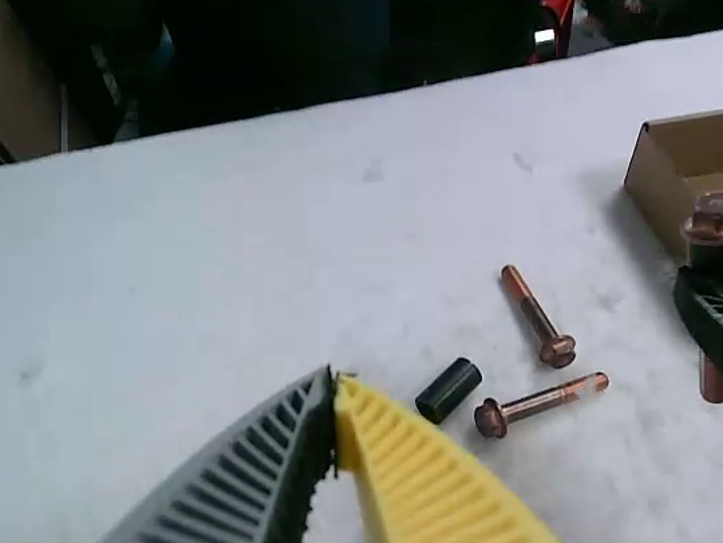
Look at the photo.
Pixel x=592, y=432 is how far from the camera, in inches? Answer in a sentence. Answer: Along the camera's viewing axis, pixel x=592, y=432 is 11.5 inches out.
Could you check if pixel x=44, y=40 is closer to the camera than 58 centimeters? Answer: No.
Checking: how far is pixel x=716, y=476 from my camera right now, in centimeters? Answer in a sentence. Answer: Seen from the camera, pixel x=716, y=476 lies at a depth of 27.3 centimeters.
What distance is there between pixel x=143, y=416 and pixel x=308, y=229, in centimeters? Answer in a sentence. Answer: Pixel x=308, y=229 lies at a distance from pixel x=143, y=416 of about 15.4 centimeters.
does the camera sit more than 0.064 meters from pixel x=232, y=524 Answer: Yes.
